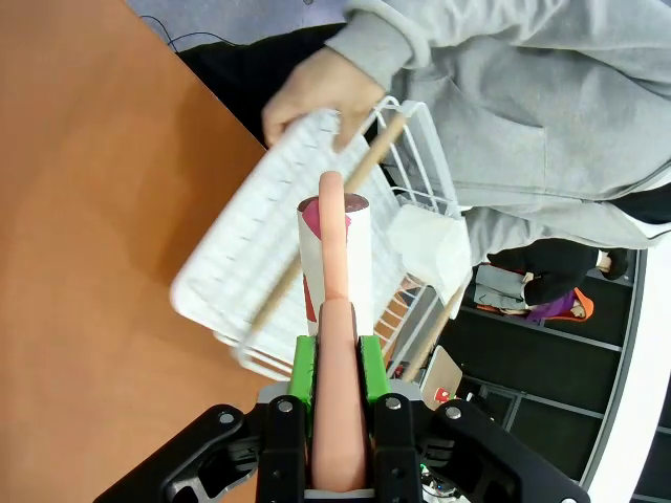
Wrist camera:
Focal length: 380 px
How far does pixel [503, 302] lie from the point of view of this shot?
3216 millimeters.
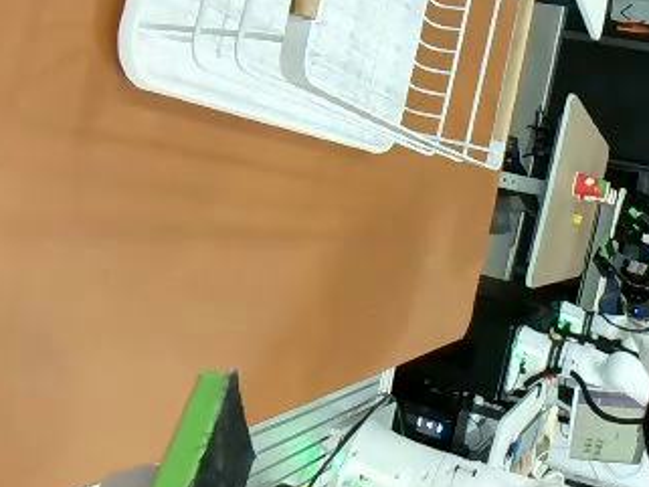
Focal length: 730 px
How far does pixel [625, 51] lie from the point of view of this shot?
4849 millimeters.
